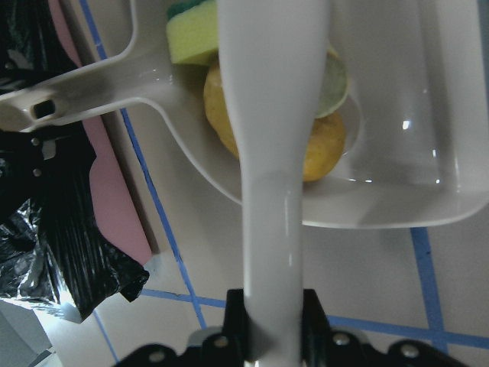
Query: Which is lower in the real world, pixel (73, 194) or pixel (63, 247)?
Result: pixel (73, 194)
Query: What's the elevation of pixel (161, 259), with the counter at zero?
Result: around 0 millimetres
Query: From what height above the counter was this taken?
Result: around 218 millimetres
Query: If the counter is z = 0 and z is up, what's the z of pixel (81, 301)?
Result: around 91 millimetres
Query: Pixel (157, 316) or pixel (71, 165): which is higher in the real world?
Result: pixel (71, 165)
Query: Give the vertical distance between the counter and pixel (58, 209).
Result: around 81 millimetres
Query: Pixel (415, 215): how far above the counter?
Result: around 17 millimetres
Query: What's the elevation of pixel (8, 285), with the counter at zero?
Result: around 90 millimetres
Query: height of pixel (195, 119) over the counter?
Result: around 59 millimetres
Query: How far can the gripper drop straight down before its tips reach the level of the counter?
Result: around 111 millimetres
